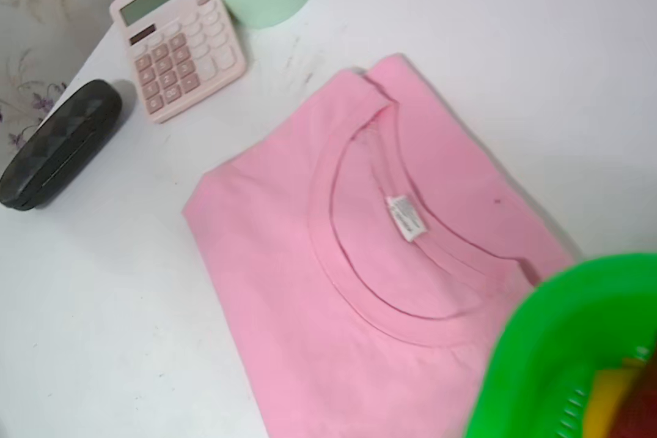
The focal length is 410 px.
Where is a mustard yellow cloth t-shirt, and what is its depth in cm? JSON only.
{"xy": [602, 415], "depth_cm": 21.5}
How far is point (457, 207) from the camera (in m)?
0.29
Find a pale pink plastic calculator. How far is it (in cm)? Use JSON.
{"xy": [180, 46], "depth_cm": 41.5}
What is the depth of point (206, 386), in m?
0.32
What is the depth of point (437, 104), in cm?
32.3
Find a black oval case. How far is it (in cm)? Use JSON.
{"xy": [59, 144], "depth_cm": 41.3}
